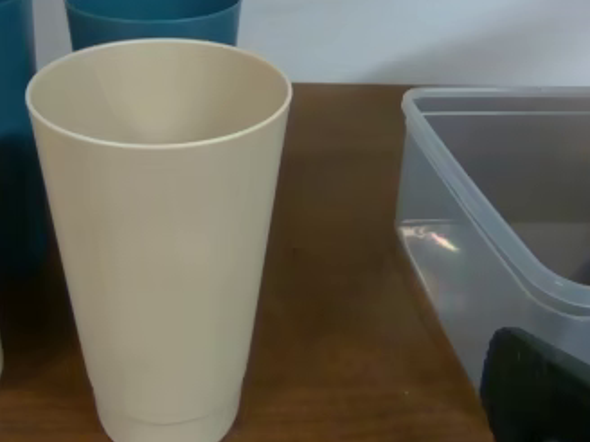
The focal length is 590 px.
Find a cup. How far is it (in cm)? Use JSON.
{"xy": [159, 112], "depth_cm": 25.2}
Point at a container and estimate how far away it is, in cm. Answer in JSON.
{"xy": [509, 148], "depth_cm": 38.6}
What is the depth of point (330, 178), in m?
0.469
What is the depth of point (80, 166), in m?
0.175
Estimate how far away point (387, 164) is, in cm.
49.0
